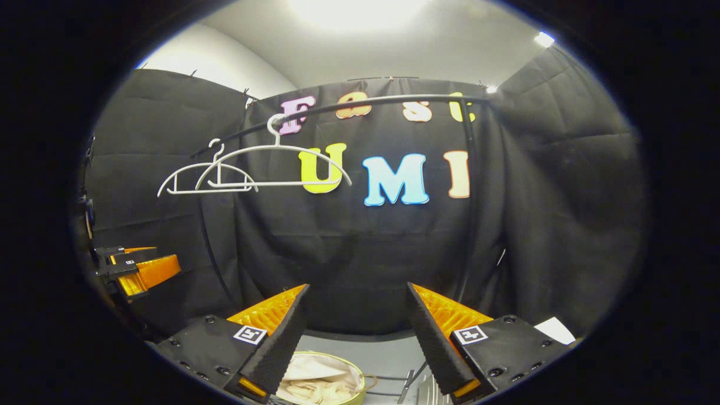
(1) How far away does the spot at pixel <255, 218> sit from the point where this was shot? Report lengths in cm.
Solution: 100.5
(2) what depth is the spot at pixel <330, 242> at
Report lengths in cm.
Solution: 94.3
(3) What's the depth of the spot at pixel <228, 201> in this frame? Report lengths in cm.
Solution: 97.0
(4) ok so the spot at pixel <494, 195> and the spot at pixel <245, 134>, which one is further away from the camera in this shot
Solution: spot at pixel <494, 195>
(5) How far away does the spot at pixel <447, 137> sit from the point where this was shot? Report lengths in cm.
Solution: 87.6
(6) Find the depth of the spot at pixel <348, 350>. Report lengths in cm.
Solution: 78.9
